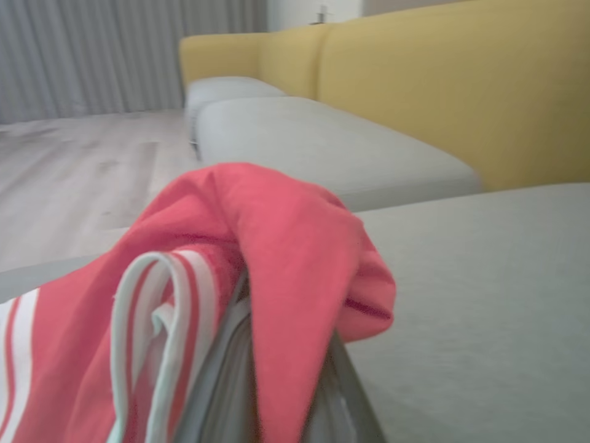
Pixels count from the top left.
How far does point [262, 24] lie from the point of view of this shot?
320.3 cm
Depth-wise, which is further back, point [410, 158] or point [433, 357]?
Point [410, 158]
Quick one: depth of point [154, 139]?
213.6 cm
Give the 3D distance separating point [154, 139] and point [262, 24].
194.7 cm
